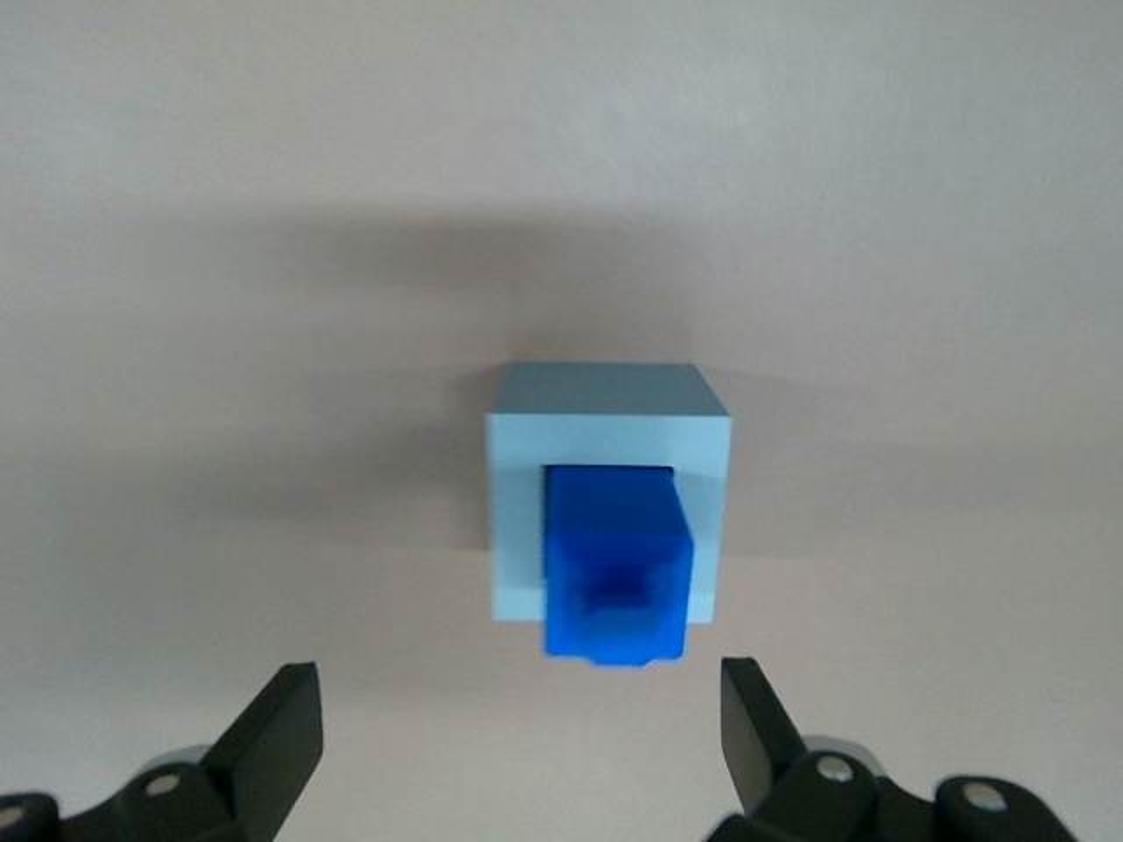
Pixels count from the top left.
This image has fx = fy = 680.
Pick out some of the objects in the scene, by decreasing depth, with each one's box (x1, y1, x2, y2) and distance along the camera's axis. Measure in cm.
light blue box: [486, 363, 732, 623]; 25.2 cm
blue block: [544, 467, 693, 667]; 20.9 cm

